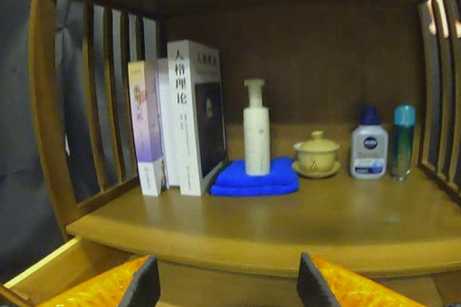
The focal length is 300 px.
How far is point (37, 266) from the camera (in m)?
0.256
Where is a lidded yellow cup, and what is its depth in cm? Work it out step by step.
Location: (317, 154)
Endpoints: (294, 156), (341, 153)
Span in pixels = sqrt((341 - 294)^2 + (156 - 153)^2) = 47 px
Physical span ≈ 8.2 cm
Depth = focal length * physical span / span in pixels = 300 * 8.2 / 47 = 52.3 cm
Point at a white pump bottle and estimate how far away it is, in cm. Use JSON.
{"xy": [257, 128], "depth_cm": 48.8}
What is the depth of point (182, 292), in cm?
34.8
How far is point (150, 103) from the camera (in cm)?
43.4
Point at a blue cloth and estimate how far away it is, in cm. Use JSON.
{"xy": [256, 185], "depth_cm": 44.5}
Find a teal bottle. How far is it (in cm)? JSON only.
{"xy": [404, 142], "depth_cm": 43.6}
